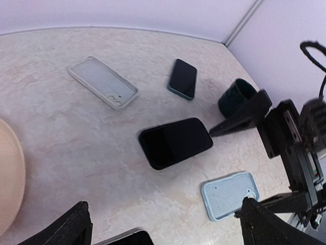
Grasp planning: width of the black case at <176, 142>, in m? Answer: Looks like 0.077 metres.
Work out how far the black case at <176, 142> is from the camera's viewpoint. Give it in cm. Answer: About 33.4 centimetres.
